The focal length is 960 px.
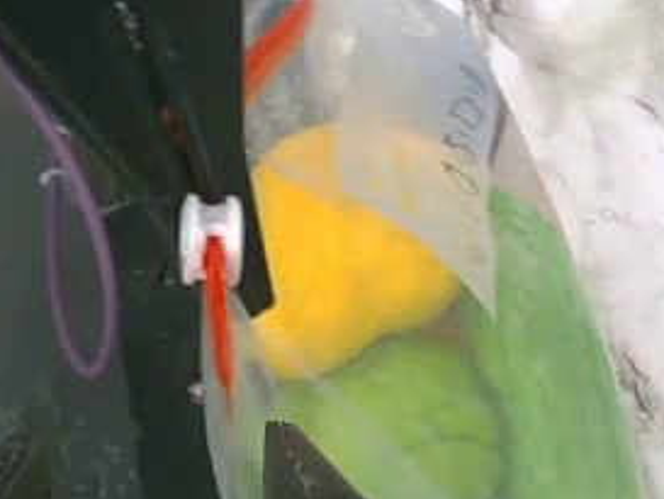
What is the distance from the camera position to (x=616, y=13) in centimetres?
46.8

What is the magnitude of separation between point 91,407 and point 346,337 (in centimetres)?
31.5

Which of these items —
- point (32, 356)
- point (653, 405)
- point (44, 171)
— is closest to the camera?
point (653, 405)

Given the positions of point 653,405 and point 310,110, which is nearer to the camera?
point 310,110

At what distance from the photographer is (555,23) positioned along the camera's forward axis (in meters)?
0.48

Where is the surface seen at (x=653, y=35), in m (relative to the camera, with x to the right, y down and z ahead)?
(0.141, -0.094, 0.456)

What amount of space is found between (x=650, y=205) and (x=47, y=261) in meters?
0.36

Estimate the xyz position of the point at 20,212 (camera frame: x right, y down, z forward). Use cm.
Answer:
(-20.9, -2.5, 62.5)

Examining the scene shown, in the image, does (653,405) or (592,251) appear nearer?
(653,405)

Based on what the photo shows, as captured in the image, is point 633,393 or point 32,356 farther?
point 32,356

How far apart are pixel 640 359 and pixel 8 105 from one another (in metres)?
0.46

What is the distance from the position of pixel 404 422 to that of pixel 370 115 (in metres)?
0.09

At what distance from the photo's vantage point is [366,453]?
264 millimetres

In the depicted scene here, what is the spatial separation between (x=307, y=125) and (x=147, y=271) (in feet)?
1.02

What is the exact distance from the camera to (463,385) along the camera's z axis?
0.915 feet

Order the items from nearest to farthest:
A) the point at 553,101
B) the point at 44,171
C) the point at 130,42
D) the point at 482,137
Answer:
the point at 130,42 → the point at 482,137 → the point at 553,101 → the point at 44,171

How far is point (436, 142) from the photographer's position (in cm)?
28.9

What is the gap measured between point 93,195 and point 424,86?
0.35 metres

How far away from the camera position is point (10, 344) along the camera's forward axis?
1.942 ft

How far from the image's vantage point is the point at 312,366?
0.880 feet

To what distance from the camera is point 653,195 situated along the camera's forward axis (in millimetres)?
432

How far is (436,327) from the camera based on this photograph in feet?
0.91

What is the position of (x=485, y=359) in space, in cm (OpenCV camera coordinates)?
(4.3, 3.2, 28.1)
